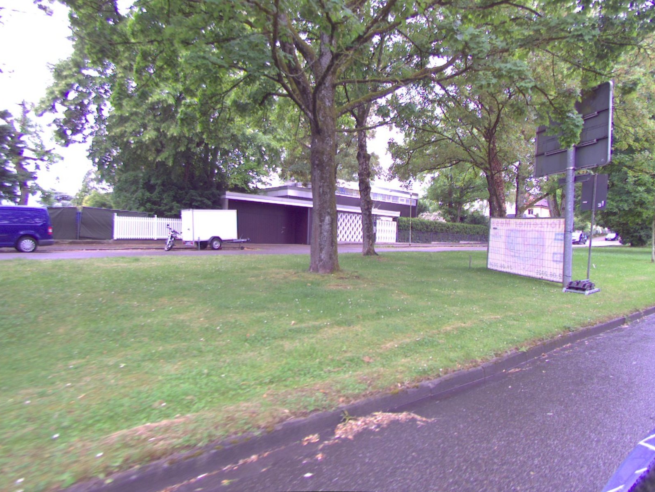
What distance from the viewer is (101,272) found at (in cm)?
962

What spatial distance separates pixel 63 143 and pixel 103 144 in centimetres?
452

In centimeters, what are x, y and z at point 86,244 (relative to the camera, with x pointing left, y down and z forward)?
(1257, -7, 2120)

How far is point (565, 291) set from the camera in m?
9.85

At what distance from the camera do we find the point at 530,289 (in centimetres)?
989

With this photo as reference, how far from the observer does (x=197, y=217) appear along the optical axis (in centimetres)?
2076

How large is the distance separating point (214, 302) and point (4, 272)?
5.56 m

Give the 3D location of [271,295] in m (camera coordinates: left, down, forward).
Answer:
(1.06, 0.90, 7.70)

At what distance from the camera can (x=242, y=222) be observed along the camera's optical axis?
30.3 metres

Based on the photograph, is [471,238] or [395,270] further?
[471,238]

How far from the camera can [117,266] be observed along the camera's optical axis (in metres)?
10.5

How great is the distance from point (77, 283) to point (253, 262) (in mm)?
5446

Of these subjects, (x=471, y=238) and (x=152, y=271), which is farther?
(x=471, y=238)

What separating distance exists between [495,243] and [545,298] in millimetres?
5580

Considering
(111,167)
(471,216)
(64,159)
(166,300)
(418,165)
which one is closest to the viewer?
(166,300)

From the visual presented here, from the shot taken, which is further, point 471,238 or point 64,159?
point 471,238

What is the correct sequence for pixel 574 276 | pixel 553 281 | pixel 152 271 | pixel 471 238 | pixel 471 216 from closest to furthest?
1. pixel 152 271
2. pixel 553 281
3. pixel 574 276
4. pixel 471 238
5. pixel 471 216

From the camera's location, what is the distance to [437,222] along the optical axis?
4506cm

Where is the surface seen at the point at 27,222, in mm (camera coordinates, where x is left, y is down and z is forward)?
(11797, -902, 15929)

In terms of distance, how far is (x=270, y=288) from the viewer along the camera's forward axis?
8.43 m

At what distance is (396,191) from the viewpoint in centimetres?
4951

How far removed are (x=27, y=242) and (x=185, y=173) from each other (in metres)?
12.0

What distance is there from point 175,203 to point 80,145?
741cm
